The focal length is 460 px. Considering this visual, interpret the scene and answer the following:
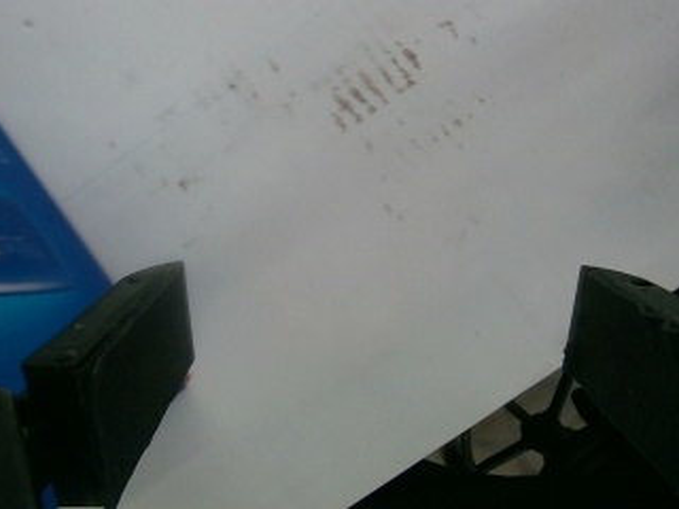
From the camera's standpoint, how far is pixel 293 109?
1.046 ft

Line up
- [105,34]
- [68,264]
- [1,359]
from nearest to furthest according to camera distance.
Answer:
[1,359] → [68,264] → [105,34]

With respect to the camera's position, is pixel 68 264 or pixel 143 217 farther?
pixel 143 217

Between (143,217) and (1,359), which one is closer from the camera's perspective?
(1,359)

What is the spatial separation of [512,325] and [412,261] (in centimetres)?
8.4

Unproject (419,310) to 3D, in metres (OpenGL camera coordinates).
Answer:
(0.056, -0.040, -0.327)

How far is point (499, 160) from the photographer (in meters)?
0.322

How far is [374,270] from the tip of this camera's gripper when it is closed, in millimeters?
212

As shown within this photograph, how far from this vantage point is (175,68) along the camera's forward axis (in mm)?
317

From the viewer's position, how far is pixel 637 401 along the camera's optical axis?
7.8 cm

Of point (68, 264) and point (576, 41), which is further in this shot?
point (576, 41)

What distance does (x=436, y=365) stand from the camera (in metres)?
0.329

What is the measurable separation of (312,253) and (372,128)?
0.316 feet

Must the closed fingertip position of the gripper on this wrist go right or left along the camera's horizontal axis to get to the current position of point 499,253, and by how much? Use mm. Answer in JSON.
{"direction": "right", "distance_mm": 105}

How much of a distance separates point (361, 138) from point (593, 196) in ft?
0.547

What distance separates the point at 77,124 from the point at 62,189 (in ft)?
0.156

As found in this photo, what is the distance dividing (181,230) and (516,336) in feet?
0.817

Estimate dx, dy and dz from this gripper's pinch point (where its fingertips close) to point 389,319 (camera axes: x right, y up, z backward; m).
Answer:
(0.028, -0.038, -0.214)

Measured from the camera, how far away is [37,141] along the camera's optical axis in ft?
1.048

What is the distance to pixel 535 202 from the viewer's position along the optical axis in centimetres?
32.4

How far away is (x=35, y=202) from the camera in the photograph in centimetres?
29.6

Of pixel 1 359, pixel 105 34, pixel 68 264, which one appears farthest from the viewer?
pixel 105 34

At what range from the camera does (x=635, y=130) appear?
0.322 meters

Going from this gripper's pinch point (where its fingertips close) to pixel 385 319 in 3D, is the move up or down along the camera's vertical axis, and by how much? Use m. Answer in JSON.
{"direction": "down", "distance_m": 0.038}

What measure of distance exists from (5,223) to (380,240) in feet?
0.749

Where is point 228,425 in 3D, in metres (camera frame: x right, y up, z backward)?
(-0.081, -0.124, -0.331)

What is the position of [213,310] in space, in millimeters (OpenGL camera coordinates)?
(-90, -40, -326)
